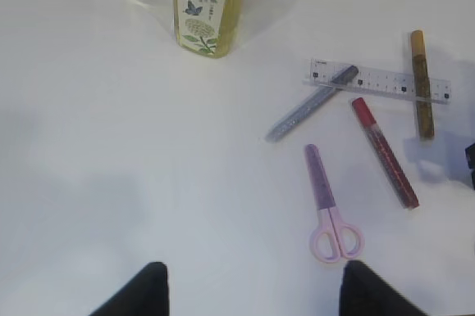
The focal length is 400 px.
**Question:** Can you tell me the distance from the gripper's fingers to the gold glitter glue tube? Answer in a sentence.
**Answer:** The gap is 40.3 cm.

